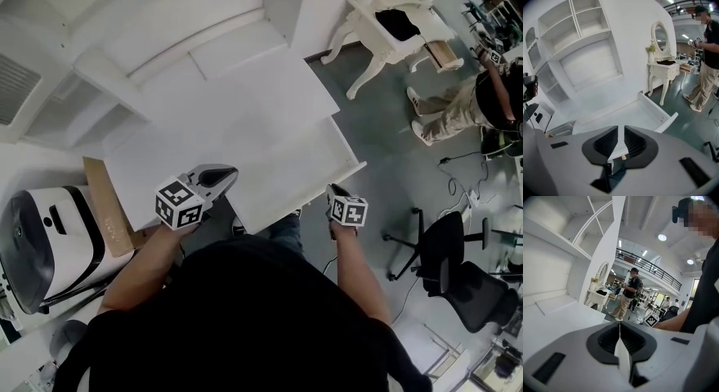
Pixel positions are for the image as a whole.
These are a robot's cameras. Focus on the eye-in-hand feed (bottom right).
- So how far away from us is the railed mezzanine at (648, 265) in this picture in cm? No need to be exact. Spell it out.
- Four hundred thirty-one centimetres
- Pixel (569, 299) is less than 38 centimetres from camera, true? (yes/no)
- No
- Report the depth value at pixel (582, 279). [cm] No need to be exact. Spell it out.
- Fifty-five centimetres
- the depth at pixel (661, 261) in cm? No need to be exact. Spell it out.
- Four hundred twenty-seven centimetres
